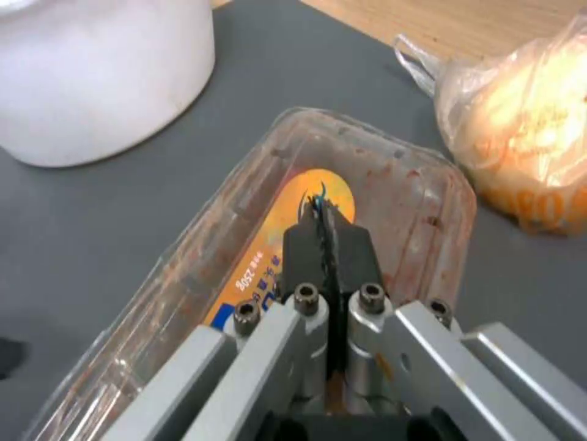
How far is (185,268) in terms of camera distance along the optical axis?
16.1 centimetres

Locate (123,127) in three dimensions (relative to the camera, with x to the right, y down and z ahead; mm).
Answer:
(-123, -48, 213)

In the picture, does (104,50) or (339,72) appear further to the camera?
(339,72)

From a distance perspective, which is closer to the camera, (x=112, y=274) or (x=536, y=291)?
(x=536, y=291)

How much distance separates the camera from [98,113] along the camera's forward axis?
0.199 metres

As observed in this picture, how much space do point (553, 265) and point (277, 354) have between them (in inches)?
5.69

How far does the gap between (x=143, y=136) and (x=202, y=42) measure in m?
0.077

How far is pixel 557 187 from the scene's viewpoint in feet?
0.443

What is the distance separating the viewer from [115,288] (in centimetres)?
16.0

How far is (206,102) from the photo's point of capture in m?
0.246

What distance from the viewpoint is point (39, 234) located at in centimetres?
18.8

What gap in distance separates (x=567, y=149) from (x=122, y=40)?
0.794ft

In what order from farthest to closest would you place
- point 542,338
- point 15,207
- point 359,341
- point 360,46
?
point 360,46 → point 15,207 → point 542,338 → point 359,341

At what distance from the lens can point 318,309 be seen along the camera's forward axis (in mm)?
92

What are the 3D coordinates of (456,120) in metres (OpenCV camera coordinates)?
(0.089, -0.040, 0.162)

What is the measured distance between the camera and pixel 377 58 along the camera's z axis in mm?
253

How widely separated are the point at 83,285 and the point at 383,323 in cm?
16.1

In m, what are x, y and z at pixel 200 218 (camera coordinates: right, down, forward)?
(-0.056, 0.001, 0.178)

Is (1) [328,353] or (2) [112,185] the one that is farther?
(2) [112,185]

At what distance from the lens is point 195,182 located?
0.196m

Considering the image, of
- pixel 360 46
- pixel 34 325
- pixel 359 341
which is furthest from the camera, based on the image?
pixel 360 46

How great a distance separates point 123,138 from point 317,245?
17.6cm

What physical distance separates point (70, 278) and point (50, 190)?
0.074 metres
